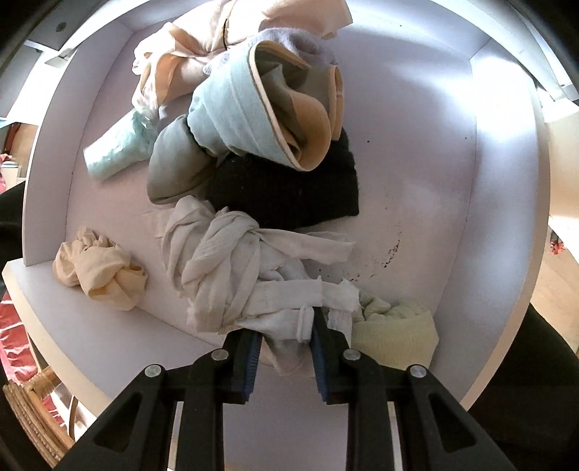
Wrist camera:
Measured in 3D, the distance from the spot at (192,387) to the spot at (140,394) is 2.0 cm.
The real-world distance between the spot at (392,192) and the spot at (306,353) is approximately 12.8 cm.
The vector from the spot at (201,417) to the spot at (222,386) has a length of 1.8 cm.
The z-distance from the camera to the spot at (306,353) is 9.8 cm.
